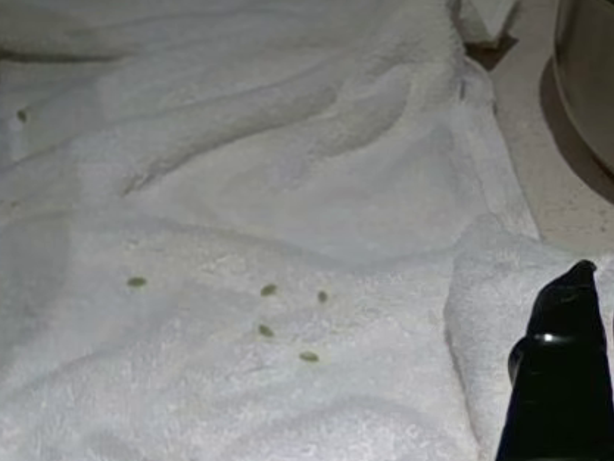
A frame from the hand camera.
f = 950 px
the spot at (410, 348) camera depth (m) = 0.407
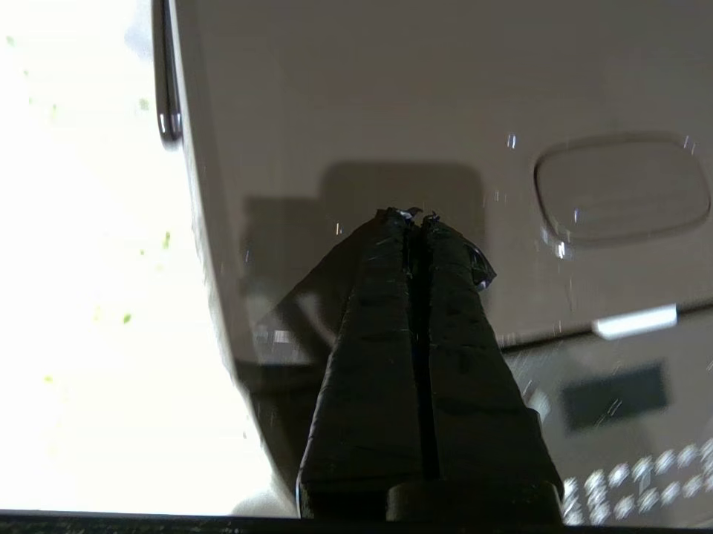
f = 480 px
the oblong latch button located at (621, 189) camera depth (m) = 0.162
